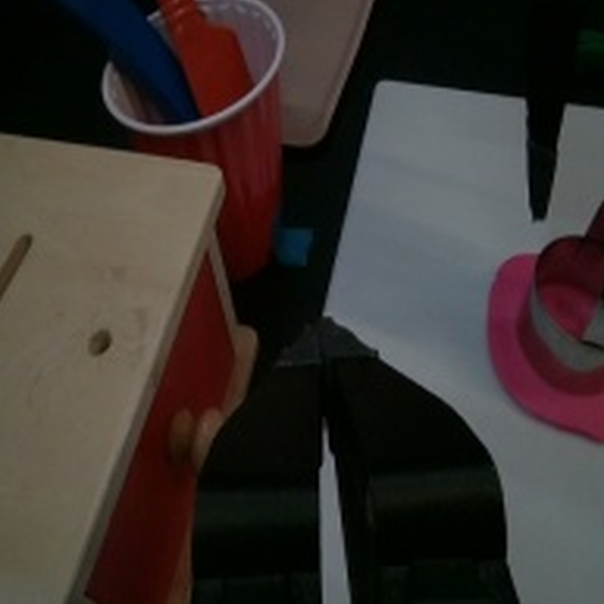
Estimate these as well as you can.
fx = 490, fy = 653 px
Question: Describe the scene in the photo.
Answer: Black gripper fingers reach over a dark surface, with a wooden box with a red side on the left and a white board on the right. A flattened piece of pink dough with a metal cutter on it rests on the board. Behind the box is a red cup with a white rim holding blue and orange items.

Question: Between the spot at (564,367) and the wooden box at (35,336), how far is it, in mm?
Answer: 233

Question: Are the camera and the wooden box at (35,336) separated by more than 400 millimeters? True or false?
Answer: False.

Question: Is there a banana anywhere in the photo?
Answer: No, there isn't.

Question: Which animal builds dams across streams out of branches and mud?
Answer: The beaver builds dams out of branches and mud.

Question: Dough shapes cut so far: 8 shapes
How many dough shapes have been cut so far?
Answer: So far, 8 shapes have been cut.

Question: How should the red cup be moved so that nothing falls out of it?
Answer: Keep it upright and grip it gently.

